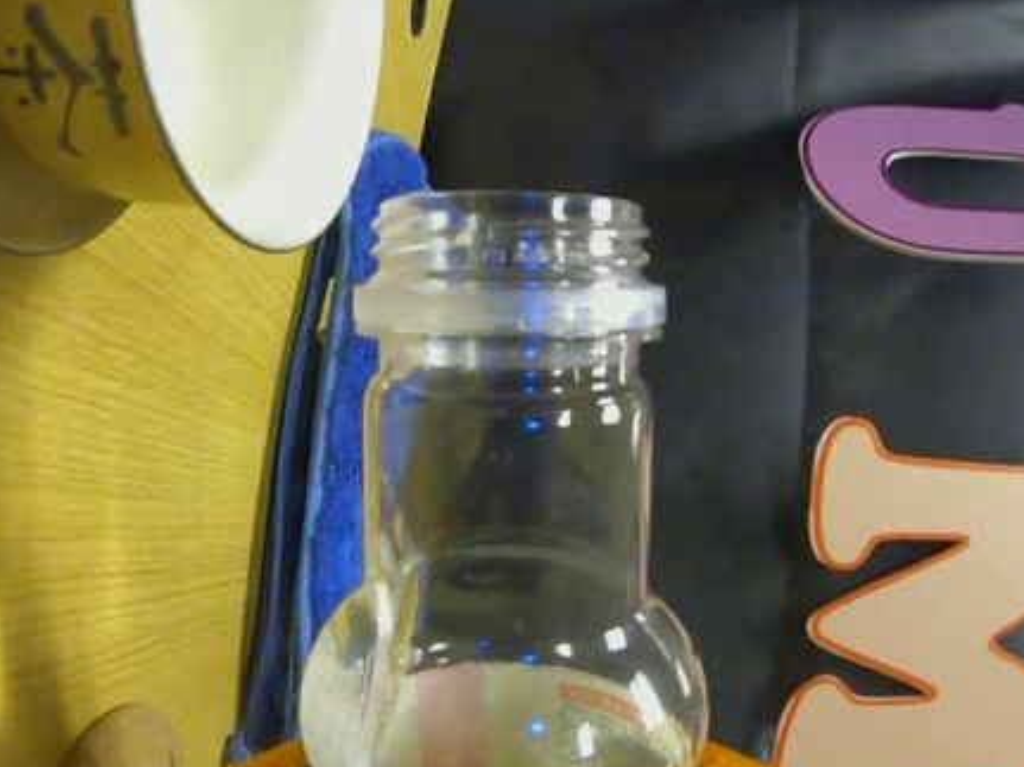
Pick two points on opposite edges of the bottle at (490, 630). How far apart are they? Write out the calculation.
Physical span ≈ 5.3 cm
Endpoints: (324, 630), (683, 630)
Span in pixels = 683 − 324 = 359 px
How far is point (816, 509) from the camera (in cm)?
54.0
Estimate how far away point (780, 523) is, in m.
0.544
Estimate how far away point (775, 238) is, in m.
0.608
